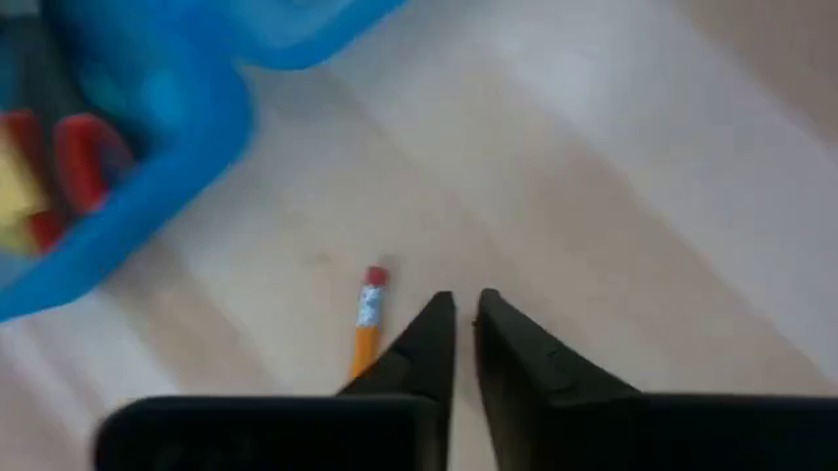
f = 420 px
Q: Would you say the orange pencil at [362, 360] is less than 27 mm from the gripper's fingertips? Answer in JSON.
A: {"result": false}
